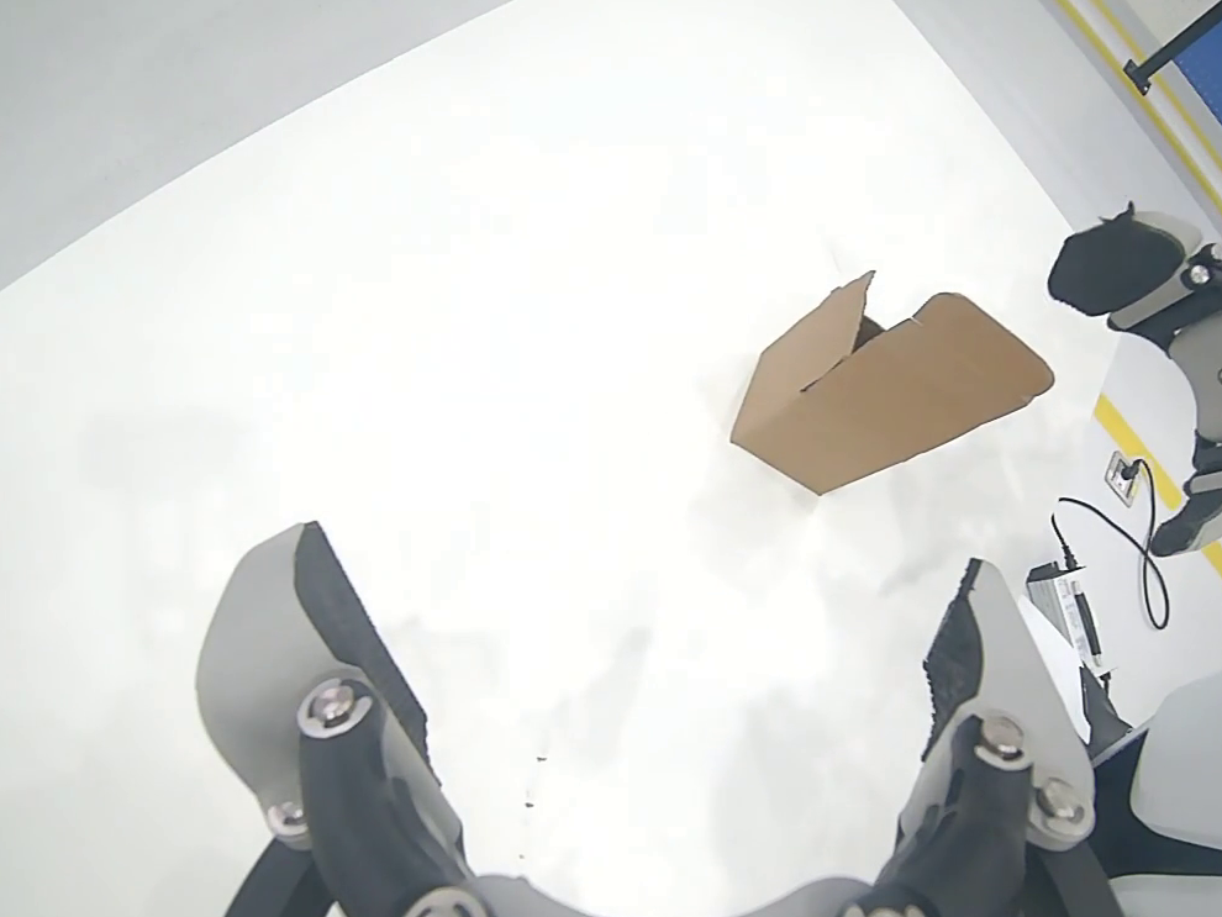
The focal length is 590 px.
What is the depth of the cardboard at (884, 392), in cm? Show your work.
True size: about 10.8 cm
Edge pixels: (836, 289), (914, 455)
Apparent size = sqrt((914 - 836)^2 + (455 - 289)^2) = 183 px
Depth = focal length * true size / apparent size = 590 * 10.8 / 183 = 34.8 cm
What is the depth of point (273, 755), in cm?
7.7
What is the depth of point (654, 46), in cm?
43.8
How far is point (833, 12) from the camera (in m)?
0.541
